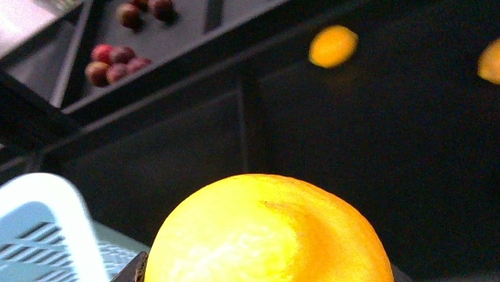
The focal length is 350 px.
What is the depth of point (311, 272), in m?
0.06
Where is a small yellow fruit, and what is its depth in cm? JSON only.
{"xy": [332, 47], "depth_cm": 67.9}
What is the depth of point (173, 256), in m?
0.07
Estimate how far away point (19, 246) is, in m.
0.25
